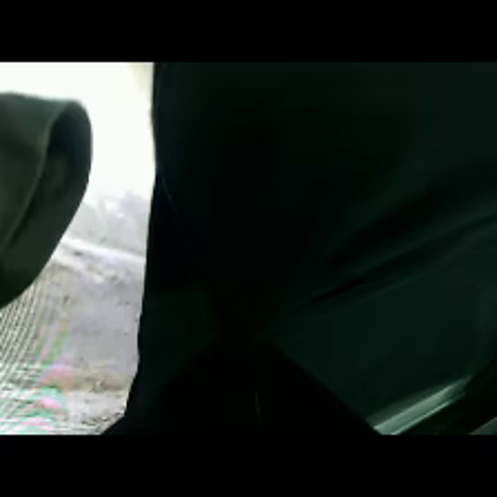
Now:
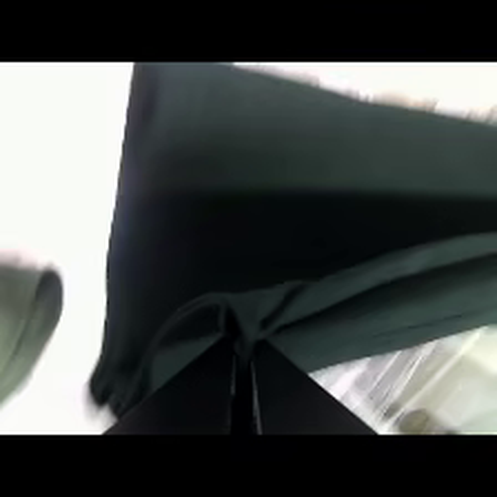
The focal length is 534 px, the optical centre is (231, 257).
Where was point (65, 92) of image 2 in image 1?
out of view
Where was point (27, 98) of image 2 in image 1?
out of view
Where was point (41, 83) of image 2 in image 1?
out of view
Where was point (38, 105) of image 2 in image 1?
out of view
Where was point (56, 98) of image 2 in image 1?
out of view
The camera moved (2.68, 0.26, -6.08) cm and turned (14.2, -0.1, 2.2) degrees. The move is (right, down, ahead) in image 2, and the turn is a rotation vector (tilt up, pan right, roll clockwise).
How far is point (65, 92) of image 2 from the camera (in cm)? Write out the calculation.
Same point in image 1: out of view, so can't triangulate
Depth ≈ 20.1 cm
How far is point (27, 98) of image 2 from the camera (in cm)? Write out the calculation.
Same point in image 1: out of view, so can't triangulate
Depth ≈ 19.5 cm
